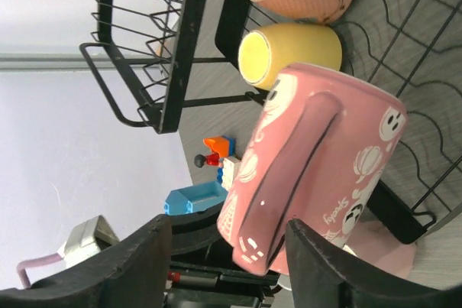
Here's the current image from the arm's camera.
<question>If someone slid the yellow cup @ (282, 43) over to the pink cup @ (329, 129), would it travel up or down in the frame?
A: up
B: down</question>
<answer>B</answer>
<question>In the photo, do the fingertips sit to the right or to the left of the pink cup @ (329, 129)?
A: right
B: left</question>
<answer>B</answer>
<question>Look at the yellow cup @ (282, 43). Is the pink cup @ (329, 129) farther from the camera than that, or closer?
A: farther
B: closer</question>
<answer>B</answer>
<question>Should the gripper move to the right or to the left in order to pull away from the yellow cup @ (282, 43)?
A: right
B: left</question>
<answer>B</answer>
